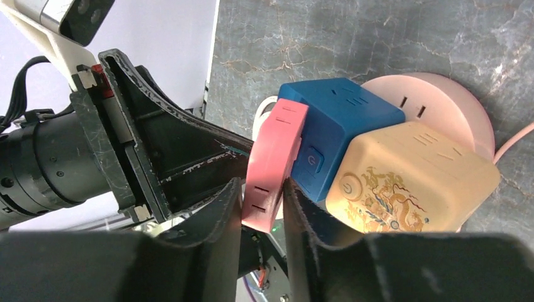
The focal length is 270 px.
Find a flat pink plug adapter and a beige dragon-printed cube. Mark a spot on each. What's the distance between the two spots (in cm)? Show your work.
Flat pink plug adapter: pixel (277, 151), depth ≈ 12.4 cm
Beige dragon-printed cube: pixel (409, 176), depth ≈ 11.4 cm
Gap in the image plane ≈ 5.6 cm
Depth gap = 12.4 - 11.4 = 1.0 cm
Total distance = sqrt(gap in the image plane^2 + depth gap^2) = sqrt(5.6^2 + 1.0^2) = 5.7 cm
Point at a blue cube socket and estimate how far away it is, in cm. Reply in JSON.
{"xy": [347, 119], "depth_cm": 14.1}
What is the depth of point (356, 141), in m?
0.133
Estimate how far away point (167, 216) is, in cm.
15.7
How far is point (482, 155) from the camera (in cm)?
14.2
